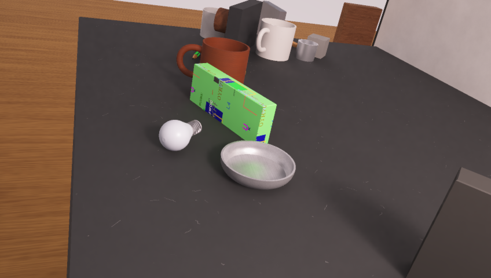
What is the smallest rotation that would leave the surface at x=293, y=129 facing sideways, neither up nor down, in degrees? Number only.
90

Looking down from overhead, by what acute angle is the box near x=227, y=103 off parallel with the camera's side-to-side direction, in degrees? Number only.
50

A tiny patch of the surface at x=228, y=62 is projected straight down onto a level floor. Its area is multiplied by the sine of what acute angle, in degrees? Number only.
0

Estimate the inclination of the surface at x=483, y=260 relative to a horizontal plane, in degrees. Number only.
90

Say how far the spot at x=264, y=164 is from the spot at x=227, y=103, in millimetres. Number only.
109

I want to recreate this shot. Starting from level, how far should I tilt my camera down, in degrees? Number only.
27

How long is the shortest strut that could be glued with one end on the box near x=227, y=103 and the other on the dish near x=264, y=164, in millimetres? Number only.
17

